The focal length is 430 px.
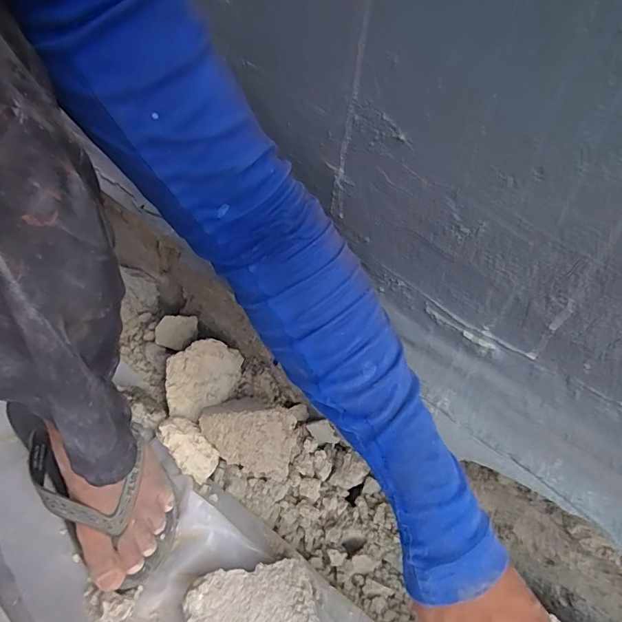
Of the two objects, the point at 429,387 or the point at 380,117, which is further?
the point at 429,387

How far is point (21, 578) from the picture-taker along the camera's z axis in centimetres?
38.3

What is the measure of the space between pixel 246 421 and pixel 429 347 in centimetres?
22.6

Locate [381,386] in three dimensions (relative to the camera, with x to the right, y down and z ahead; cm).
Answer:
(4.3, 4.6, 26.4)

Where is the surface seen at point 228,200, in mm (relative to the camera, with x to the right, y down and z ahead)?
(-45, -61, 238)

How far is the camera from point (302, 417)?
0.533m

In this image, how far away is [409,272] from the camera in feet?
1.006

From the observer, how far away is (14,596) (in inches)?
14.62

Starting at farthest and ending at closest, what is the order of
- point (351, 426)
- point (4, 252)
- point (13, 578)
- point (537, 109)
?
point (13, 578) → point (351, 426) → point (537, 109) → point (4, 252)

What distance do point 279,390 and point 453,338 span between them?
280 millimetres

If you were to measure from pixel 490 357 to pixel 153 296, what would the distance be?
0.470 metres

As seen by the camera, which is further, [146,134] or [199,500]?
[199,500]

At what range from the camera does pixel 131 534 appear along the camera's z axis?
413 millimetres

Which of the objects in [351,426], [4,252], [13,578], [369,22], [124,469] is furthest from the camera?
[13,578]

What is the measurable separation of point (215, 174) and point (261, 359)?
0.346 metres

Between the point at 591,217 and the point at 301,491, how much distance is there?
406 mm

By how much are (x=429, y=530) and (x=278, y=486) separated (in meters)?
0.266

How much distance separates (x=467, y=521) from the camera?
0.835 ft

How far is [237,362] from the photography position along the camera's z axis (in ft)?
1.716

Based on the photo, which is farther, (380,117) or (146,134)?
(380,117)

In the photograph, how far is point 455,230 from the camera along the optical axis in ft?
0.842

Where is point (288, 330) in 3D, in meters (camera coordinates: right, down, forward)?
(-0.014, 0.012, 0.274)

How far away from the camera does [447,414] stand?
33.7 cm
